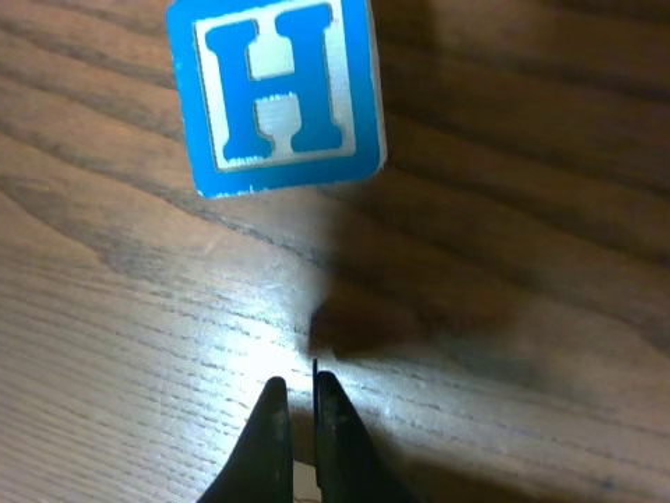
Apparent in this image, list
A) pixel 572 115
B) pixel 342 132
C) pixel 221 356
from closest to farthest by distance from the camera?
pixel 342 132 → pixel 572 115 → pixel 221 356

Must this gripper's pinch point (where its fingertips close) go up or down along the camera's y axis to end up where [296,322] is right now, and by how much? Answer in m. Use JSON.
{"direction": "up", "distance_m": 0.018}

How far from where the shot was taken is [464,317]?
0.101 meters

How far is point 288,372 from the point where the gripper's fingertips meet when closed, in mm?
17

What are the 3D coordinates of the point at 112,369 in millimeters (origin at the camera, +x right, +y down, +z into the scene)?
(-61, 32, 118)

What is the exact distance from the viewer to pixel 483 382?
0.340ft

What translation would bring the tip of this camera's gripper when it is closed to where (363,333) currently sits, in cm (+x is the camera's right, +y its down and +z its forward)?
(1.6, -1.6, 1.1)

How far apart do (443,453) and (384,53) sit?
0.295ft

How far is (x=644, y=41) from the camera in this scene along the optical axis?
0.085 m

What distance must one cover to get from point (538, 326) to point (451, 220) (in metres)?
0.029

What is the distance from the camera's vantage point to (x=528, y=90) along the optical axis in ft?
0.293

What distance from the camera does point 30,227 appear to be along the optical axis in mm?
112

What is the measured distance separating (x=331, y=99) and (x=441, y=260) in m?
0.047

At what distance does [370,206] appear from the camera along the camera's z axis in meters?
0.098

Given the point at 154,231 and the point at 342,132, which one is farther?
the point at 154,231

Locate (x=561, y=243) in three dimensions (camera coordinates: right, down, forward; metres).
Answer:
(0.045, -0.002, 0.095)

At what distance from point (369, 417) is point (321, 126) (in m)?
0.073

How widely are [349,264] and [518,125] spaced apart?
0.143ft

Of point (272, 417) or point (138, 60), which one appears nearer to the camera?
point (272, 417)

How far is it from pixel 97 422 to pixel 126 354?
0.026m

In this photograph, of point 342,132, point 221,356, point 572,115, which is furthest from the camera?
point 221,356

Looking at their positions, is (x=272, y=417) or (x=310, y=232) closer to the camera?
(x=272, y=417)

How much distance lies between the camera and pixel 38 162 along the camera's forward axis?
0.352ft

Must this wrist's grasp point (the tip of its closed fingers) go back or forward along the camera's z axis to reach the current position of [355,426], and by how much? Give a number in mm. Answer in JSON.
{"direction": "back", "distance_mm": 22}

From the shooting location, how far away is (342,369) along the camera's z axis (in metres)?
0.108

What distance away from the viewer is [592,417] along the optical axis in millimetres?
102

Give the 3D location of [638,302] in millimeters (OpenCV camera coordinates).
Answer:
(60, 10, 95)
